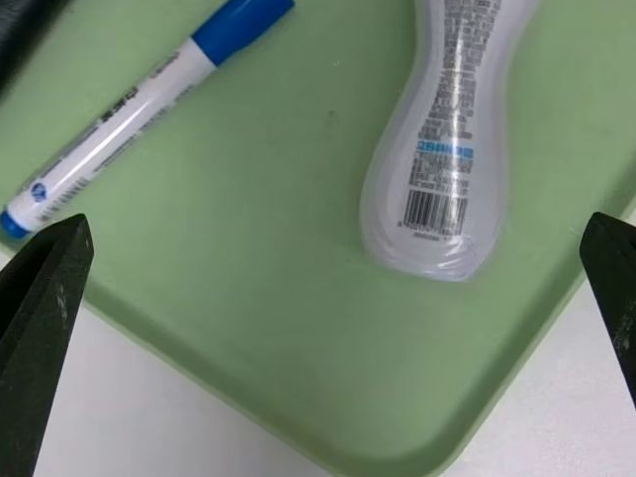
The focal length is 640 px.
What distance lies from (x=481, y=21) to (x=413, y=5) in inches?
1.82

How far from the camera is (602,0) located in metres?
0.240

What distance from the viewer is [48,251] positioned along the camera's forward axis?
0.102 meters

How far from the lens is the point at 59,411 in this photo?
0.266 meters

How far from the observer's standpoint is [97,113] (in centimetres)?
25.8

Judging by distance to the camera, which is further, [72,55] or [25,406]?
[72,55]

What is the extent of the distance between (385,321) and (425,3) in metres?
0.115

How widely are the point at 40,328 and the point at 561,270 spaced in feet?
0.659

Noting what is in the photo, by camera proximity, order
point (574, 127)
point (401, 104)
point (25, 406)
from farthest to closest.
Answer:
1. point (574, 127)
2. point (401, 104)
3. point (25, 406)

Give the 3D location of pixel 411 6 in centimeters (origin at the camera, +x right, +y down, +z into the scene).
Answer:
(3.5, -8.7, 24.6)

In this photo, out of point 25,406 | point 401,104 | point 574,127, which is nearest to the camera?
point 25,406

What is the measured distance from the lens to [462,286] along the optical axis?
0.811 feet

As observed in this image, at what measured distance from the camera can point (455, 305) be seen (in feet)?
0.812

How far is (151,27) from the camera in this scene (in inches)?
10.02

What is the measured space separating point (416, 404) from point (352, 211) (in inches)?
3.11

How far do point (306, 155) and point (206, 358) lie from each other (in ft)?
0.297

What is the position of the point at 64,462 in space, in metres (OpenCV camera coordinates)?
(-0.109, 0.097, 0.266)

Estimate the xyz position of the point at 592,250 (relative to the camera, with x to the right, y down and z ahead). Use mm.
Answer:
(49, 2, 118)

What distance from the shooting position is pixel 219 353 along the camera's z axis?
0.842 ft

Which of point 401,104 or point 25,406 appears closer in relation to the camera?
point 25,406

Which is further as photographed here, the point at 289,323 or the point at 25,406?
the point at 289,323

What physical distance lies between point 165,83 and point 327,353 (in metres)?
0.120

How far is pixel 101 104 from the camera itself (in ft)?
0.844
